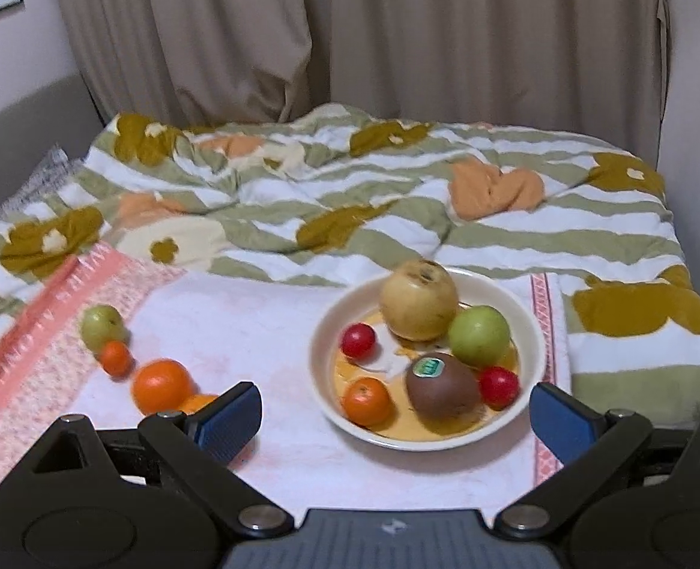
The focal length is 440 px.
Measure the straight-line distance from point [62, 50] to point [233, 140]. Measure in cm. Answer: 104.5
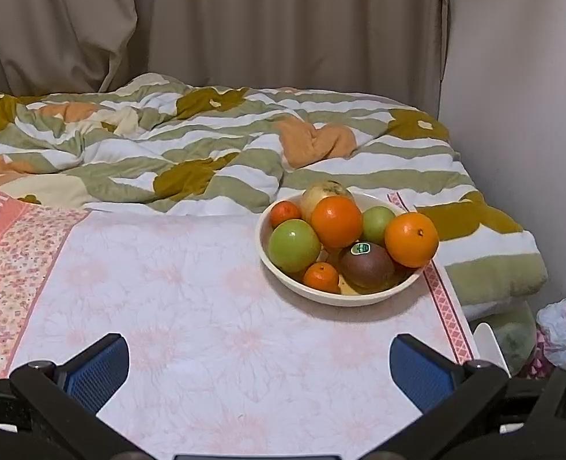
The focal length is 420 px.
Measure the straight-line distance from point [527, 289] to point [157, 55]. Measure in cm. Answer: 140.5
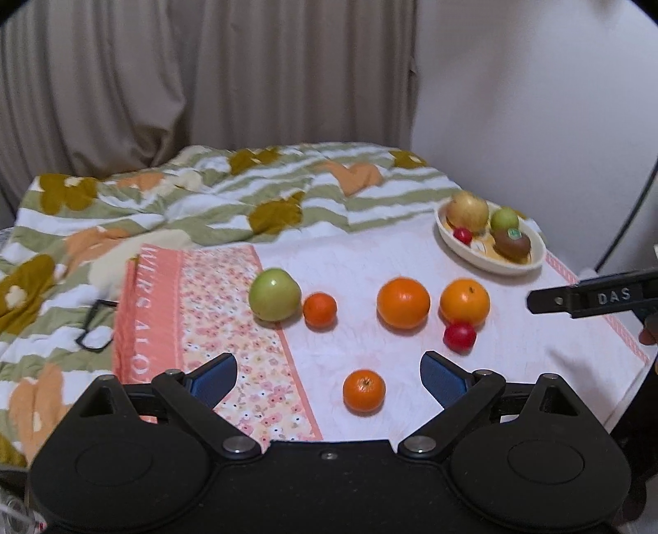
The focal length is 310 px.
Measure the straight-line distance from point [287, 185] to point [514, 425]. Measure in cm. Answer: 96.7
